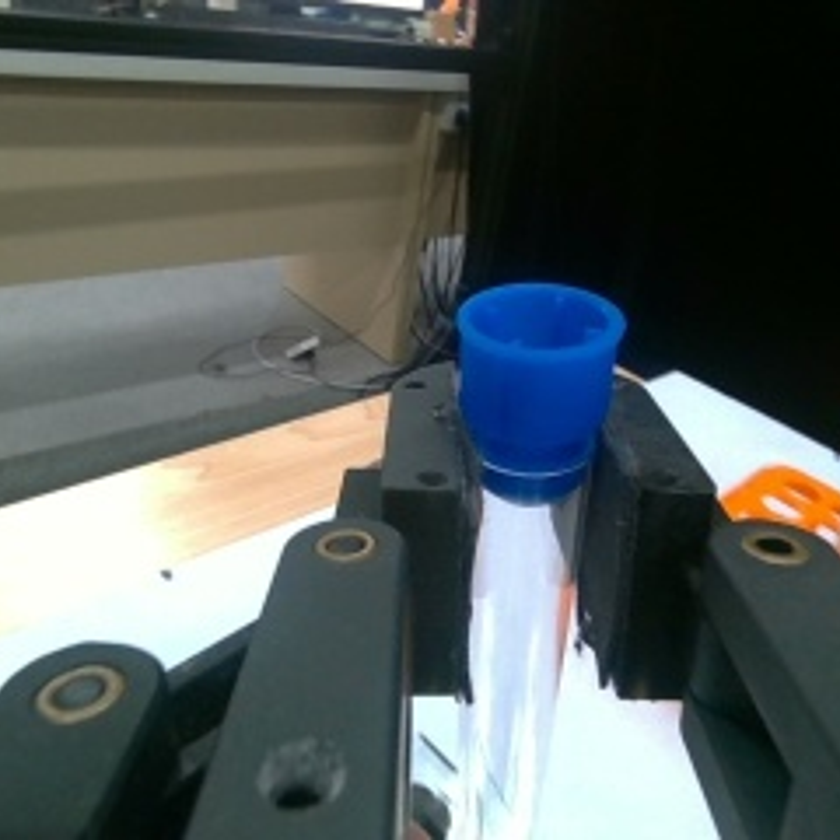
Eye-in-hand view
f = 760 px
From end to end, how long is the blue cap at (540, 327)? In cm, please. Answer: 2.7 cm
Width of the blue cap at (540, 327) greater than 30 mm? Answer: no
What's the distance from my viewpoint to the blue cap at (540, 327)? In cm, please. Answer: 9.8 cm
